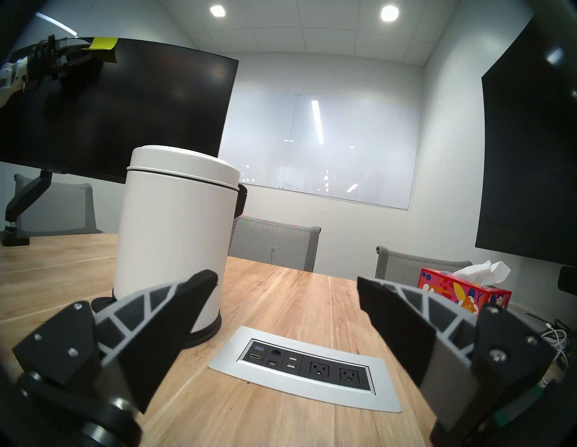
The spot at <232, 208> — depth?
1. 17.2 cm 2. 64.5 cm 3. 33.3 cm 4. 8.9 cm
3

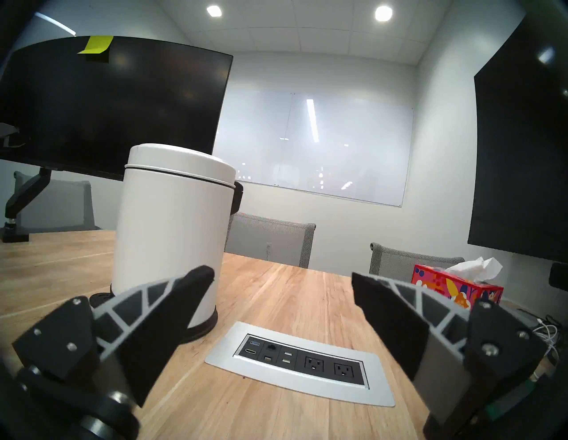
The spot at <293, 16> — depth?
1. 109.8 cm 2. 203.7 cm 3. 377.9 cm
2

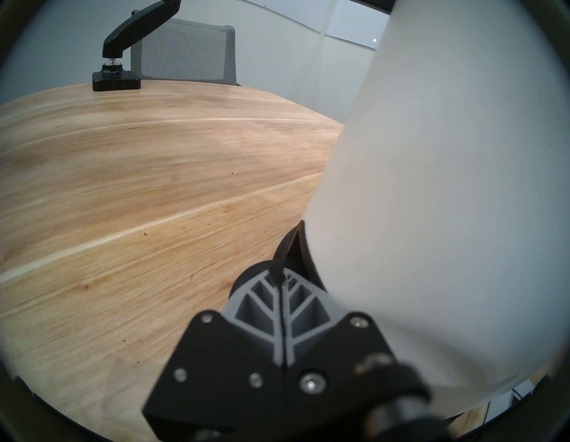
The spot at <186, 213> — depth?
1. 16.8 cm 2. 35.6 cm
1

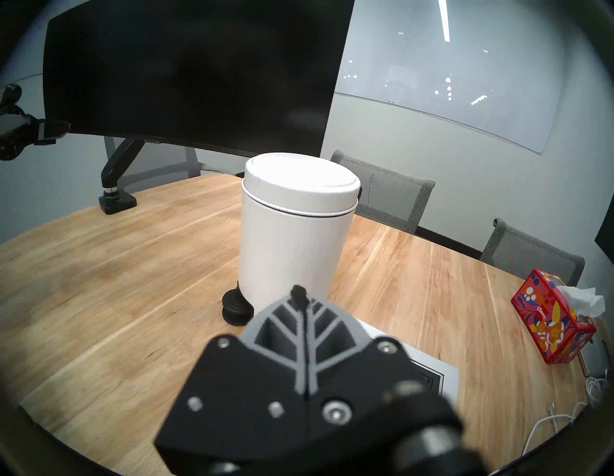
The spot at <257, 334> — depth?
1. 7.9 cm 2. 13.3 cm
1

